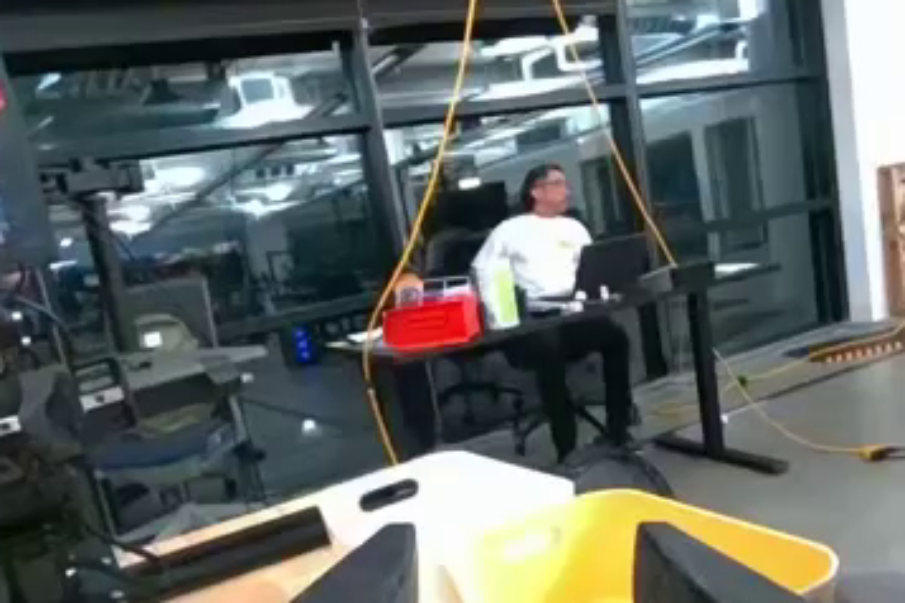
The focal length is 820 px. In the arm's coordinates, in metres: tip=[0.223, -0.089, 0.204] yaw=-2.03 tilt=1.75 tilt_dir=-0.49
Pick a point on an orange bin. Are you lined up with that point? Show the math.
Orange bin: at (548, 591)
Where the gripper would land if lowered straight down: below the picture
Gap right in the picture ≈ 0.011 m
Gap up in the picture ≈ 0.409 m
Picture right, in the arm's axes = (cos(yaw), sin(yaw)) = (cos(-2.03), sin(-2.03)) = (-0.443, -0.896)
Picture up, in the arm's axes = (-sin(yaw), cos(yaw)) = (0.896, -0.443)
Move = gap right · picture right + gap up · picture up = 0.011 · (-0.443, -0.896) + 0.409 · (0.896, -0.443) = (0.362, -0.191) m
Goal = tip + move = (0.223, -0.089) + (0.362, -0.191) = (0.585, -0.280) m
Distance to move = √(0.362² + (-0.191)²) = 0.409 m
Lined up (within 0.02 m)? 0.409 ≥ 0.02, so no
